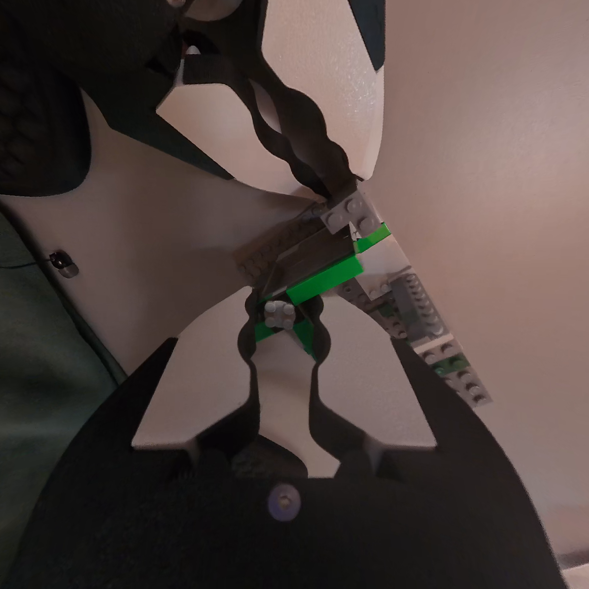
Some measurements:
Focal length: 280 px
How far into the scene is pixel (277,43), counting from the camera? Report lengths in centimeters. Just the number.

8.8

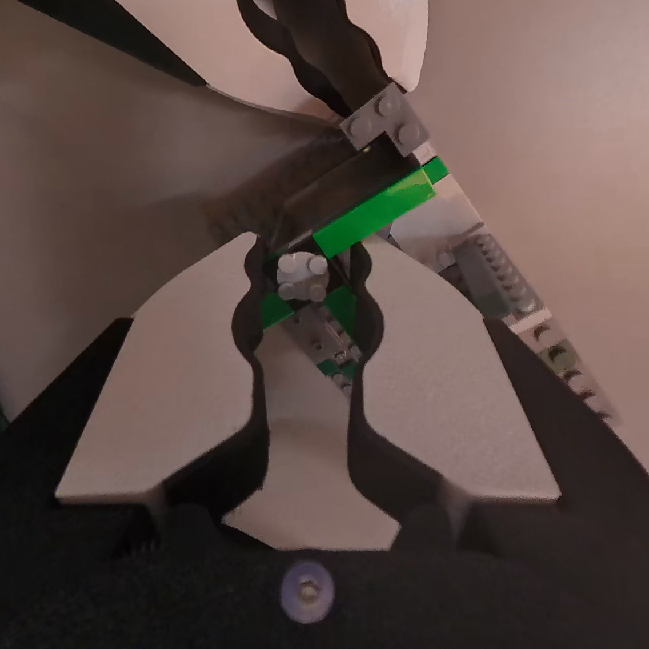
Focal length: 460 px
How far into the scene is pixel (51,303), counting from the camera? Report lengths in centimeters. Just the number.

22.9

